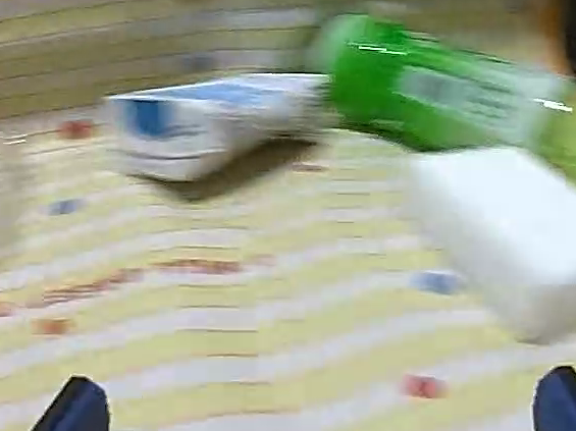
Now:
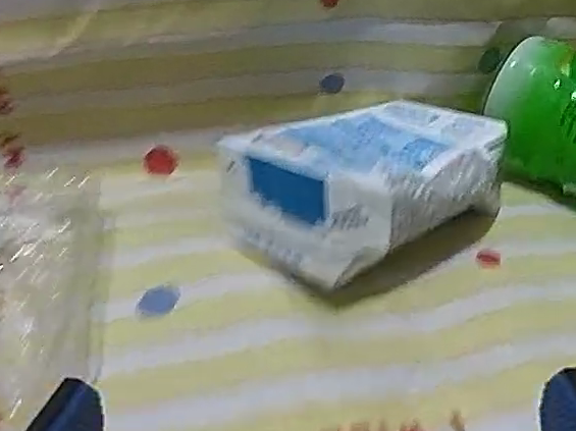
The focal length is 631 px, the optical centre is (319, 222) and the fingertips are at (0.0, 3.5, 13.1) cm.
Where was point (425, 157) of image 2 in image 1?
[256, 99]
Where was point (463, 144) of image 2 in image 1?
[287, 89]
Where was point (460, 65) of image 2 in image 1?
[296, 42]
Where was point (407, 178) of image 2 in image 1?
[238, 107]
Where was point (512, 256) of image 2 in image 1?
[332, 166]
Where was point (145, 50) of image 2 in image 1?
[59, 43]
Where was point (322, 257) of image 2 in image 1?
[176, 161]
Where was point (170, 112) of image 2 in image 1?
[79, 91]
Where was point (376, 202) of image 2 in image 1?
[208, 119]
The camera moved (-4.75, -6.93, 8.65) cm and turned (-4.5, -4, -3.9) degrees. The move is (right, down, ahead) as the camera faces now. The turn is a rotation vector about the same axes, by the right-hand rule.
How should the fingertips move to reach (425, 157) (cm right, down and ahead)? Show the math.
In image 1: (256, 99)
Lens distortion: small
Corrected for the turn = (256, 99) rotated by (4.5, 4, 3.9) degrees = (310, 45)
Disparity in x = 310 - 425 = -115 px
Pixels from centre = 310 - 319 = -9 px
Depth = (focal length * move right - pixels from centre * move ahead) / disparity = (631 * (-4.75) - (-9) * 8.65) / (-115) = (-2997.25 - (-77.85)) / (-115) = -2919.4 / (-115) = 25.4 cm
Right of the camera = (x - centre x) * depth / focal length = (425 - 319) * 25.4 / 631 = 4.3 cm
Down from the camera = (y - centre y) * depth / focal length = (157 - 222) * 25.4 / 631 = -2.6 cm
Offset = (right, down, depth) - fingertips = (4.3, -2.6, 25.4) - (0.0, 3.5, 13.1) = (4.3, -6.1, 12.3) cm
Would the fingertips close on that exact spot? no
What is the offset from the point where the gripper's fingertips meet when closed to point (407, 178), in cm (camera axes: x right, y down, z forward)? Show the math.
In image 1: (238, 107)
Lens distortion: small
Corrected for the turn = (238, 107) rotated by (4.5, 4, 3.9) degrees = (291, 52)
Disparity in y = 52 - 178 = -126 px
Pixels from centre = 52 - 222 = -170 px
Depth = (focal length * move down - pixels from centre * move ahead) / disparity = (631 * (-6.93) - (-170) * 8.65) / (-126) = (-4372.83 - (-1470.5)) / (-126) = -2902.33 / (-126) = 23.0 cm
Right of the camera = (x - centre x) * depth / focal length = (407 - 319) * 23.0 / 631 = 3.2 cm
Down from the camera = (y - centre y) * depth / focal length = (178 - 222) * 23.0 / 631 = -1.6 cm
Offset = (right, down, depth) - fingertips = (3.2, -1.6, 23.0) - (0.0, 3.5, 13.1) = (3.2, -5.1, 9.9) cm
Would the fingertips close on that exact spot? no
